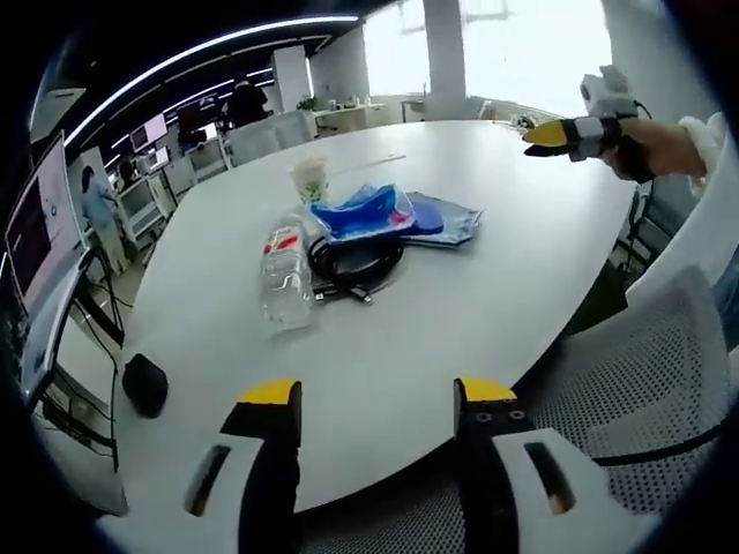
<question>Which sits further from the lens, the surface at (x=361, y=170) or the surface at (x=214, y=110)? Tell me briefly.</question>
<answer>The surface at (x=214, y=110).</answer>
<question>Which sits further from the lens, the surface at (x=423, y=72) or the surface at (x=290, y=306)? Tell me briefly.</question>
<answer>The surface at (x=423, y=72).</answer>
<question>Which sits further from the lens, the surface at (x=204, y=417) or the surface at (x=561, y=336)? Tell me briefly.</question>
<answer>The surface at (x=561, y=336).</answer>
<question>Let me know the depth of the surface at (x=463, y=373). Tell me briefly.</question>
<answer>18.6 cm.</answer>
